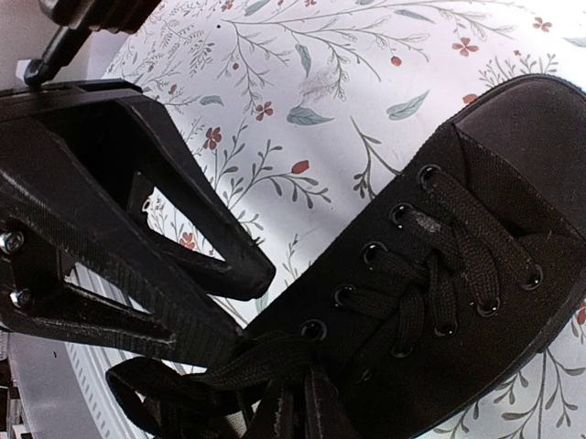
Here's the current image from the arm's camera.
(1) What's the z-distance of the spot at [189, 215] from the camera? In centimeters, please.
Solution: 9.6 cm.
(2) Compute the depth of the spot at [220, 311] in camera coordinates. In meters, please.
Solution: 0.069 m.
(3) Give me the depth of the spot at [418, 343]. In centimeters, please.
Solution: 9.0 cm.
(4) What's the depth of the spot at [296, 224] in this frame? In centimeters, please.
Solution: 16.8 cm.
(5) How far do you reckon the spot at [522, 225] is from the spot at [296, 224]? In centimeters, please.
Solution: 11.3 cm.
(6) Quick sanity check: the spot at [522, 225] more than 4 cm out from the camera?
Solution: Yes.
